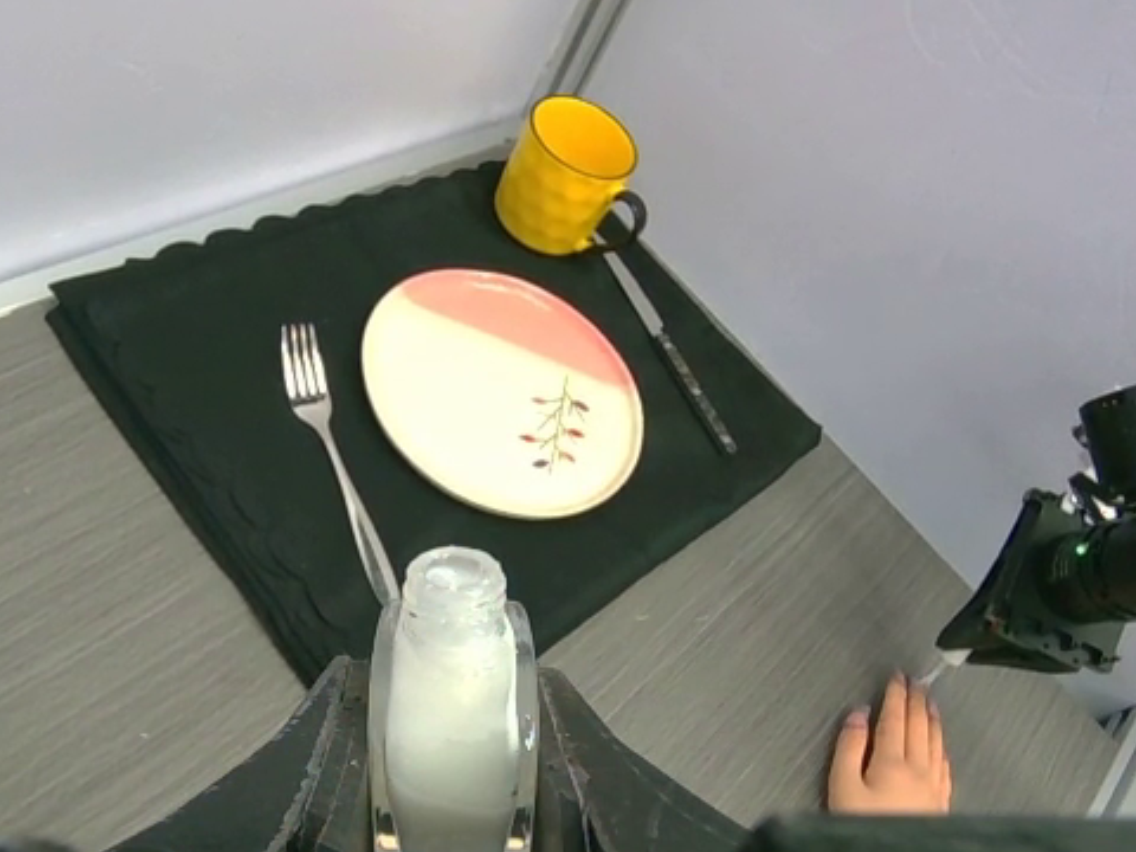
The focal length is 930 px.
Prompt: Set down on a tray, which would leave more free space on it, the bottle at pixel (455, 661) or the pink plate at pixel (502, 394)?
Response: the bottle

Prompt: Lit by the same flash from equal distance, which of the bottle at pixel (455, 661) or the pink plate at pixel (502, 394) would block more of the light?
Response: the pink plate

